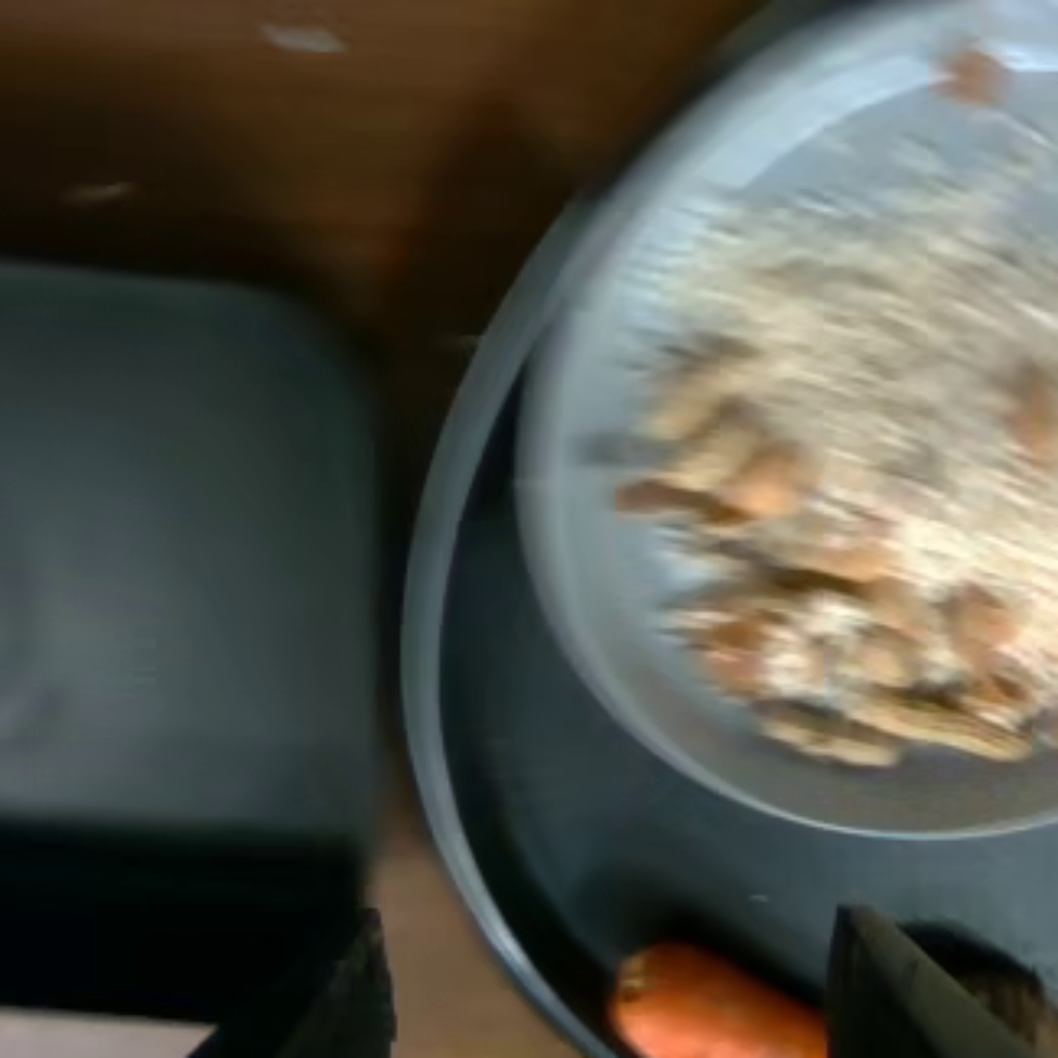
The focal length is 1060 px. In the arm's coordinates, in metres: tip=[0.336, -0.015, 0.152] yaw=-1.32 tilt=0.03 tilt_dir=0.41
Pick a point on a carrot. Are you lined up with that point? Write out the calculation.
Carrot: pixel (714, 1027)
Going straight down, the gripper lands at: (619, 465)
Error right in the image ≈ 0.027 m
Error up in the image ≈ -0.155 m
Image right, in the arm's axes = (cos(yaw), sin(yaw)) = (cos(-1.32), sin(-1.32)) = (0.248, -0.969)
Image up, in the arm's axes = (-sin(yaw), cos(yaw)) = (0.969, 0.248)
Move = error right × image right + error up × image up = 0.027 × (0.248, -0.969) + (-0.155) × (0.969, 0.248) = (-0.143, -0.065) m
New position = tip + move = (0.336, -0.015) + (-0.143, -0.065) = (0.193, -0.080) m
Length of the move = √((-0.143)² + (-0.065)²) = 0.157 m
Lined up (within 0.02 m)? 0.157 ≥ 0.02, so no
